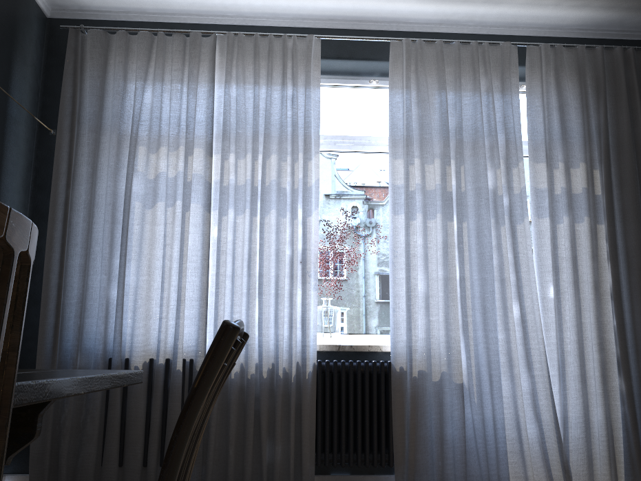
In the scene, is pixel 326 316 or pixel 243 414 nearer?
pixel 243 414

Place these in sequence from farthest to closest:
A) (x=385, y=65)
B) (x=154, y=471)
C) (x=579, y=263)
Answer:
1. (x=385, y=65)
2. (x=579, y=263)
3. (x=154, y=471)

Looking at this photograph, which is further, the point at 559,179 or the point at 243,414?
the point at 559,179

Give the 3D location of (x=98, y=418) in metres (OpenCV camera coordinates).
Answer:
(-1.24, 1.00, 3.39)

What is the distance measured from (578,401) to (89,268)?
9.77 feet

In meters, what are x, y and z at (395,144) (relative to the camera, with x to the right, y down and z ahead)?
(0.47, -0.60, 3.82)

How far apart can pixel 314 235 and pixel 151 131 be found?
1192 mm

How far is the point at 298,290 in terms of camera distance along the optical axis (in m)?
3.62

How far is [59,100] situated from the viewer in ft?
12.8

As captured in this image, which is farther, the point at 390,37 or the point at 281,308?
the point at 390,37

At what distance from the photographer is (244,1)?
3.91 meters

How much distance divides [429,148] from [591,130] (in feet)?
3.42

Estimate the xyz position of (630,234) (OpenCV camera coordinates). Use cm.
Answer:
(191, -4, 380)

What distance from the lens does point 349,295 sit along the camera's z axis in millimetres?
4014

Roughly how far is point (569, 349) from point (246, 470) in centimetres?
199

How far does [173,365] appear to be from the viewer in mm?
3451

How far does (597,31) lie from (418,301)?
2.32 metres

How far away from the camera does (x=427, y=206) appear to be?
3.72 meters

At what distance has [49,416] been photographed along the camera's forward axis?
3369 mm

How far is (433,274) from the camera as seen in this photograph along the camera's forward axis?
3.64 metres

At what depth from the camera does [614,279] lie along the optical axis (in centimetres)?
371

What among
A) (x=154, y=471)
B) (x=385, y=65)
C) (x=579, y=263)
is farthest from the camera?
(x=385, y=65)

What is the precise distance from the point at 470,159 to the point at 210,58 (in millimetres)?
1754
